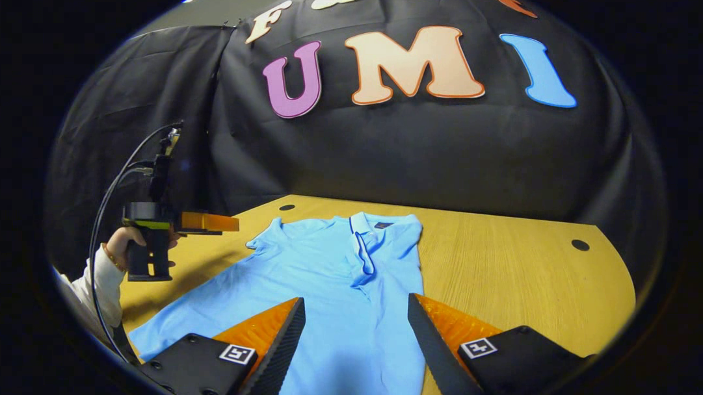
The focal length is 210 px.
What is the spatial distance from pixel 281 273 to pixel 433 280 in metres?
0.24

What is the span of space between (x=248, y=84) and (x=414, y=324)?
0.99 meters

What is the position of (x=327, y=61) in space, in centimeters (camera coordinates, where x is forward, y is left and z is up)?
(53.6, 8.0, 50.3)

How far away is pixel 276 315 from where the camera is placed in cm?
10.5

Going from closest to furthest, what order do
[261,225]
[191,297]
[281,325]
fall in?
[281,325] < [191,297] < [261,225]

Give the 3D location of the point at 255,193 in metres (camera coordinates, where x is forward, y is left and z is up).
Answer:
(0.824, 0.408, 0.025)

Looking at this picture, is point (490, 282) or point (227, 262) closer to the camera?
point (490, 282)

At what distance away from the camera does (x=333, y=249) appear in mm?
389

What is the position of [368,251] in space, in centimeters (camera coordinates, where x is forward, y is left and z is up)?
(35.3, -3.0, -10.6)

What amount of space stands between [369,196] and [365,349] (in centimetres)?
52.7

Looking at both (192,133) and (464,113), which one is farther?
(192,133)

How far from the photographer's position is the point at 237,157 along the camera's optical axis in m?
0.82

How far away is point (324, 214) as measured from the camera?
596mm

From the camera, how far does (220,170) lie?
87.5 cm

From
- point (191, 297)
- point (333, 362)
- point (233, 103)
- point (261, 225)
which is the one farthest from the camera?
point (233, 103)

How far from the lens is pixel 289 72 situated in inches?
23.14

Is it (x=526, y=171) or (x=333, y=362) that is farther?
(x=526, y=171)

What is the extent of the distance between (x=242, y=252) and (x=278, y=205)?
33.2cm

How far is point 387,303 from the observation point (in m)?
0.23

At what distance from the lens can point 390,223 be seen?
1.607 ft

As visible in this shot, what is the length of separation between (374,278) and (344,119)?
0.50 m

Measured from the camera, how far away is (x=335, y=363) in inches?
5.87

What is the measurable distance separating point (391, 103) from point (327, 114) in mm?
203
